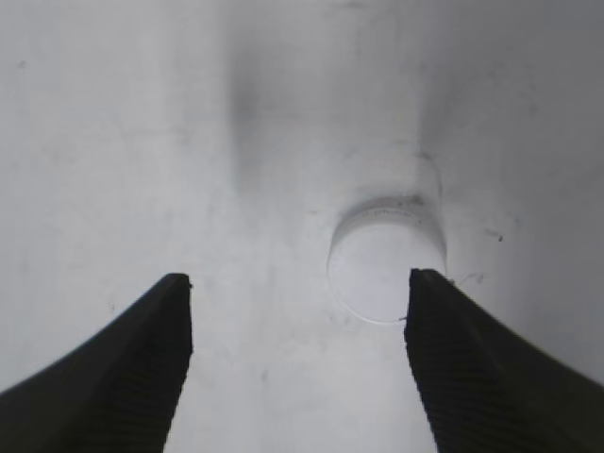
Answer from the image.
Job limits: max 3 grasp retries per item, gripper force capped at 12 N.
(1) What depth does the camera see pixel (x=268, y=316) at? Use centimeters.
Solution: 17.6cm
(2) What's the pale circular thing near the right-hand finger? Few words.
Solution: A round, white, cap-like object
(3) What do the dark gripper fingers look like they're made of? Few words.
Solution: Black plastic or rubber, by the look
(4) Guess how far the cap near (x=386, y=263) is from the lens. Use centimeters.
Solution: 15.3cm
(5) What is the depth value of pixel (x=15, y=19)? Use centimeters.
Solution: 15.3cm
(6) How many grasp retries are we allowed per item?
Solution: We're allowed at most 3 grasp retries per item.
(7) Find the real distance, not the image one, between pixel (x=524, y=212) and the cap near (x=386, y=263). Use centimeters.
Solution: 4.5cm
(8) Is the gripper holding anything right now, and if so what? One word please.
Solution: Nothing
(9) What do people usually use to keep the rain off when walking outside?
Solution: An umbrella or raincoat
